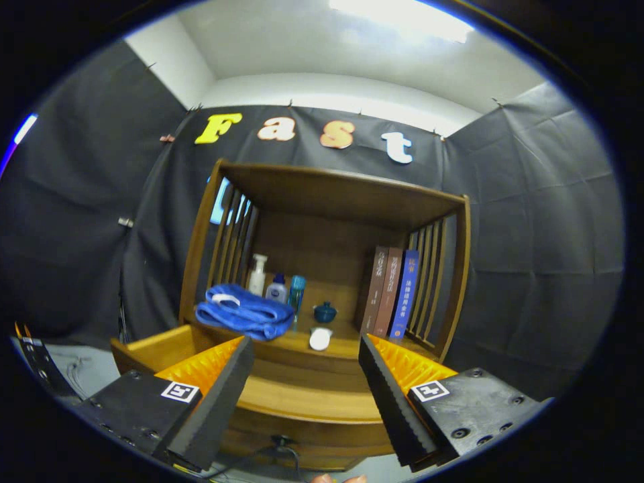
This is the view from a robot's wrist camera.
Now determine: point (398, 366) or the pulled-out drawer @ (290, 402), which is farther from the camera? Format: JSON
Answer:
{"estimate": "pulled-out drawer @ (290, 402)"}
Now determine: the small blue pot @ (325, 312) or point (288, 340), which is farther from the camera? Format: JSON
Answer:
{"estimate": "small blue pot @ (325, 312)"}
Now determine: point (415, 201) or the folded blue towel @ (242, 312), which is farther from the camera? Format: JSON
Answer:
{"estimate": "point (415, 201)"}
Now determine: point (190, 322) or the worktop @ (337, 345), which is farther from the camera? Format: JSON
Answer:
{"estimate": "worktop @ (337, 345)"}
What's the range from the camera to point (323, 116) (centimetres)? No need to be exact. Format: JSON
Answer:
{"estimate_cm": 126}
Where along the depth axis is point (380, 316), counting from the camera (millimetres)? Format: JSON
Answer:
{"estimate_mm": 527}
